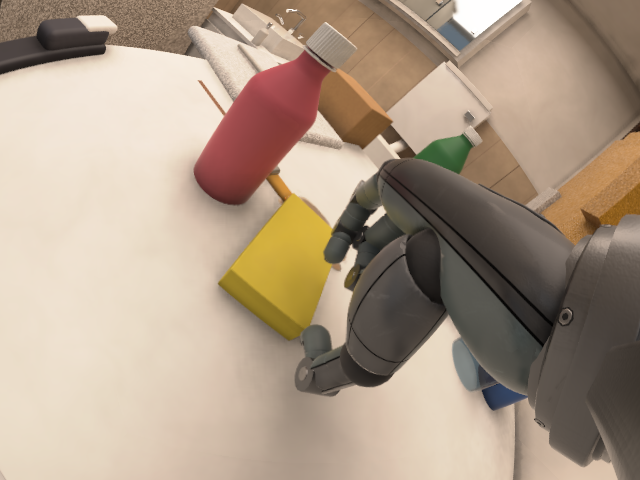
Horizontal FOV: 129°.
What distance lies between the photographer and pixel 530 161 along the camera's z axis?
1.491 meters

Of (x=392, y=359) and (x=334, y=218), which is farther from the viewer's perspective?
(x=334, y=218)

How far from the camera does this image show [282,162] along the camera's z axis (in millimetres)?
354

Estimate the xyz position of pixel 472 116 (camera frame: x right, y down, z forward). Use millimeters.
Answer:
(918, -743, 1430)

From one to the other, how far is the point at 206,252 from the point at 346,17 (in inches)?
93.36

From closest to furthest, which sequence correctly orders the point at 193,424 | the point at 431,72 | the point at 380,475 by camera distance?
1. the point at 193,424
2. the point at 380,475
3. the point at 431,72

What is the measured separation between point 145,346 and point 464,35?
6.723ft

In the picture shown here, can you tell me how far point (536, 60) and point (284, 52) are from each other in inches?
65.41

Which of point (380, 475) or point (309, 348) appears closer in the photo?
point (309, 348)

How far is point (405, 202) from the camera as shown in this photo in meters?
0.105

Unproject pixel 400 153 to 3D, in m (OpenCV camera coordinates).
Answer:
(0.576, -0.619, 1.917)

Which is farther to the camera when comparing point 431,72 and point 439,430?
point 431,72

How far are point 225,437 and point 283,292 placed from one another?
108 mm

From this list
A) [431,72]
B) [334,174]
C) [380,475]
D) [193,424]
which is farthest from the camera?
[431,72]

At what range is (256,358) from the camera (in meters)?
0.180

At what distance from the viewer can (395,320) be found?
0.089 m

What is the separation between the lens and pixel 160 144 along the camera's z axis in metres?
0.224

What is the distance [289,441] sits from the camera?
0.510 feet

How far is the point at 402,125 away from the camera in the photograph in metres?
1.680

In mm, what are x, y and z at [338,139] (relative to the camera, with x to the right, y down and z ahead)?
(35, -191, 517)

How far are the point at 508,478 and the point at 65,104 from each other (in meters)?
0.791

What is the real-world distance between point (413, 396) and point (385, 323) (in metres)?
0.239

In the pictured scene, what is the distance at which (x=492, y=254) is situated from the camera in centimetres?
6.2
